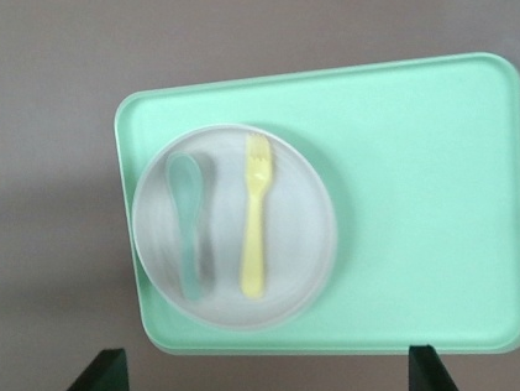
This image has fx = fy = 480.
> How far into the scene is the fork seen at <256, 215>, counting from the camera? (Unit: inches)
Looks like 18.1in.
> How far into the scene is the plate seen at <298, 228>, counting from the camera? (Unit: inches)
Looks like 18.0in.
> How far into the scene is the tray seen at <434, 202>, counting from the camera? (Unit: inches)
Looks like 16.9in.
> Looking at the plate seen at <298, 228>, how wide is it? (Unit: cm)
That'd be about 19.4cm.
